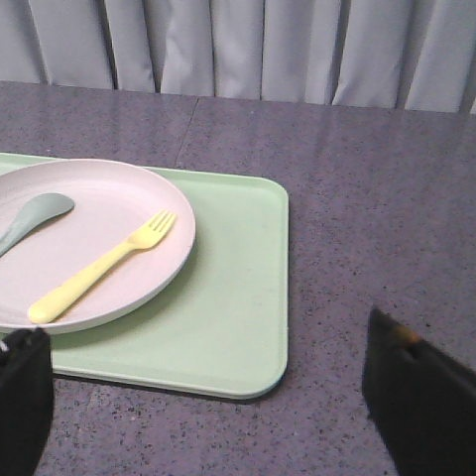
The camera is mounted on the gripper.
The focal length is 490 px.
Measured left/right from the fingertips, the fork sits 2.0 in left.
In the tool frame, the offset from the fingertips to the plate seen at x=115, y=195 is 3.4 in left, 2.9 in down and 14.7 in forward.
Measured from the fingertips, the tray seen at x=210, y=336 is 9.7 in away.
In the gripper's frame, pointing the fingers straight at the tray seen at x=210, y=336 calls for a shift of 0.3 in right and 5.1 in down.
